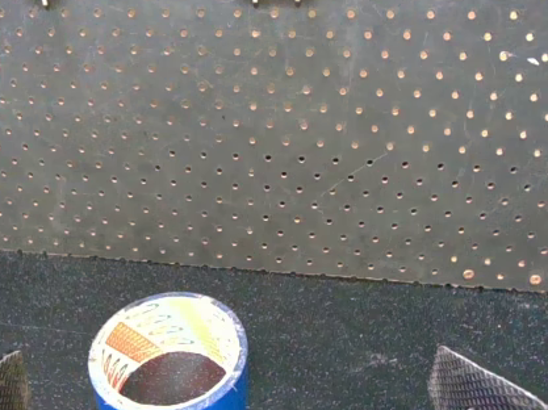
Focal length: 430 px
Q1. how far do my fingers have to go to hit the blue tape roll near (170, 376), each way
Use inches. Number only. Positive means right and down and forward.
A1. -1.7, 5.9, 5.1

